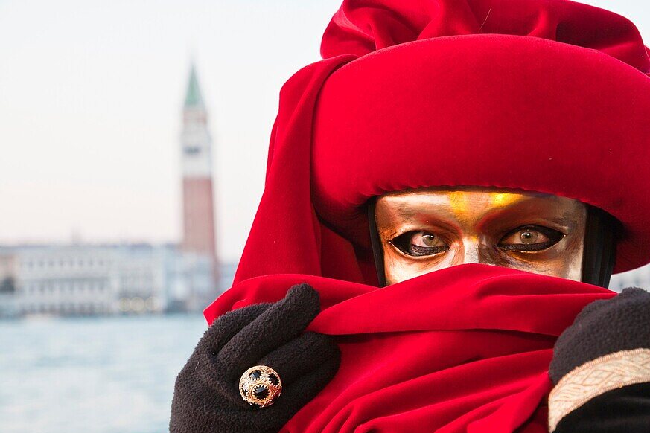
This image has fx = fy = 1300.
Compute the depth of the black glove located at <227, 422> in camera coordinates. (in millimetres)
766 mm
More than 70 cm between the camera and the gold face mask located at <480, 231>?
yep
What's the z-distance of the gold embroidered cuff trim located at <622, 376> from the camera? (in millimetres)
667 mm
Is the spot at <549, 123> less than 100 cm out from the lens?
yep
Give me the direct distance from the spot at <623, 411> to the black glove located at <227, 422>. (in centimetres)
24.1 cm
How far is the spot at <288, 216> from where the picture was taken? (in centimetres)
89.1 cm
